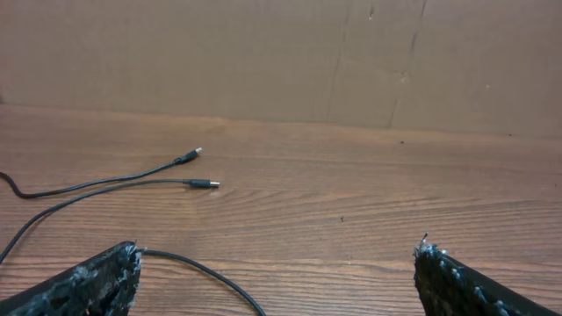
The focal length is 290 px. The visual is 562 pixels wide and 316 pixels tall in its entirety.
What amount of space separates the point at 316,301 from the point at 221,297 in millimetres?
89

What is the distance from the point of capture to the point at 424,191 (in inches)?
17.35

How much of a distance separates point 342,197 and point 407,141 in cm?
26.8

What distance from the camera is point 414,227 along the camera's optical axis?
0.367m

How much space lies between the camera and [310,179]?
1.446 ft

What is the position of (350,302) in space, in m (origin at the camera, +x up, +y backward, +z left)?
(-0.137, -0.269, -0.066)

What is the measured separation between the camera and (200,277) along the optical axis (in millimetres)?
278

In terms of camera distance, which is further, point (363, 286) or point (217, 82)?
point (217, 82)

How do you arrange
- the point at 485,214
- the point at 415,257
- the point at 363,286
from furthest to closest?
the point at 485,214, the point at 415,257, the point at 363,286

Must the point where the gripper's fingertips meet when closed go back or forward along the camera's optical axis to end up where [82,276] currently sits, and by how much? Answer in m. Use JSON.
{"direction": "back", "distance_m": 0.027}

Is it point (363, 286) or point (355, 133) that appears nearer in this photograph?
point (363, 286)

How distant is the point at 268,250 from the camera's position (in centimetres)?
31.4

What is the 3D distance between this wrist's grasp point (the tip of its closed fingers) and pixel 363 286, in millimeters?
229

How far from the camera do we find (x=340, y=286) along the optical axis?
28.3 cm

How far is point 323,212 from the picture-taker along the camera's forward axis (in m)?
0.376

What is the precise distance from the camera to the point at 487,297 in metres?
0.064

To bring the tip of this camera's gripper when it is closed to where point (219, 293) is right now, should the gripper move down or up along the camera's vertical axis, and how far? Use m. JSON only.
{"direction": "down", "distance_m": 0.092}

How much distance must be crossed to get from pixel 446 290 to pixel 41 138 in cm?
60.2

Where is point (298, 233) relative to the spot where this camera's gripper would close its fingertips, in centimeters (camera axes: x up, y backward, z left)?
(-5.5, -24.7, -2.1)

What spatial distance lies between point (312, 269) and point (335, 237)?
0.058m

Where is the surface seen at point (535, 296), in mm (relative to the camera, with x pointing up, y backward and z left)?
(-143, -294, -264)

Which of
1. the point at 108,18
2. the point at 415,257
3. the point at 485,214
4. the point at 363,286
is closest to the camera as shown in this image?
the point at 363,286

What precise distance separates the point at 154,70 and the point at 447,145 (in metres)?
0.620

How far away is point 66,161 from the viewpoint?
1.382 feet

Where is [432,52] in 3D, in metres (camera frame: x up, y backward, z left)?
(0.219, -0.580, -0.309)

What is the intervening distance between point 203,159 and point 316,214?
0.681 ft

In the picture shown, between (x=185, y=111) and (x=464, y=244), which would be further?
(x=185, y=111)
